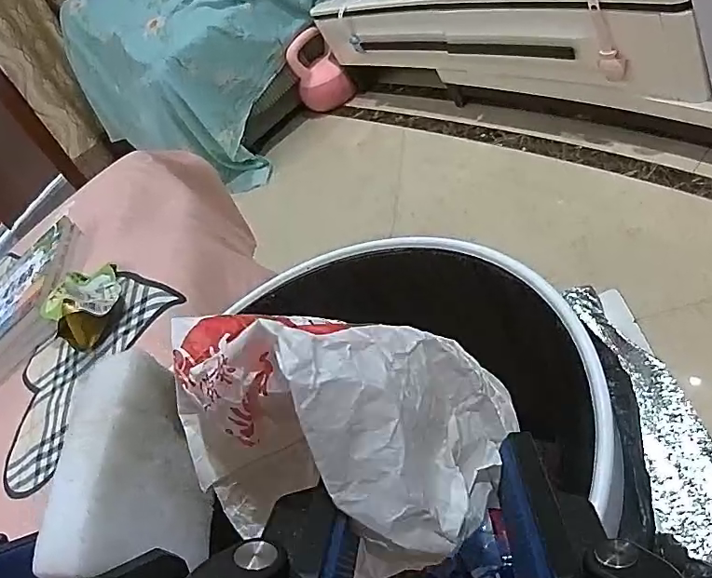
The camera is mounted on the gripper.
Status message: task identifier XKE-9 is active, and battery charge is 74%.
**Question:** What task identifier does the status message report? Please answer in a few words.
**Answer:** XKE-9

**Question:** The surface at (77, 110): how much farther than the crumpled white bag at pixel (376, 414) (mm)? A rough figure will do. Number only.
**Answer:** 2071

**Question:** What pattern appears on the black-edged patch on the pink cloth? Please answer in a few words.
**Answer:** A black and white plaid pattern

**Question:** Is the camera closer to the surface at (386, 259) than to the surface at (311, 48)? Answer yes or no.
**Answer:** yes

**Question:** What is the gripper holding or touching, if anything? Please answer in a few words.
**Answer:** A crumpled white paper bag

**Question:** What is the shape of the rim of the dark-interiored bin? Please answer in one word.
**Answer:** Round

